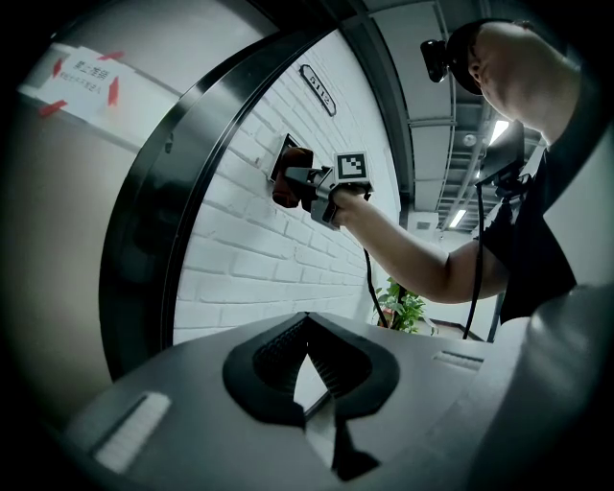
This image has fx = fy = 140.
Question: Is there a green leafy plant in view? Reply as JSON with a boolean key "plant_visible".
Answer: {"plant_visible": true}

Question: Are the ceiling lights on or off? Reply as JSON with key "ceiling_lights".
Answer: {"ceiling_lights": "on"}

Question: Is the spot seen at (285, 189) nearer to the point the photo was taken from than the spot at pixel (325, 186)?
Answer: No.

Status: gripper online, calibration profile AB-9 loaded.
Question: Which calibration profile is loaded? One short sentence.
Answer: The loaded calibration profile is AB-9.

Question: Looking at this photo, is the spot at pixel (217, 205) farther from the camera than the spot at pixel (418, 128)?
Answer: No.

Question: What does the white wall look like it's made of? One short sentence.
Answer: It looks like white-painted brick.

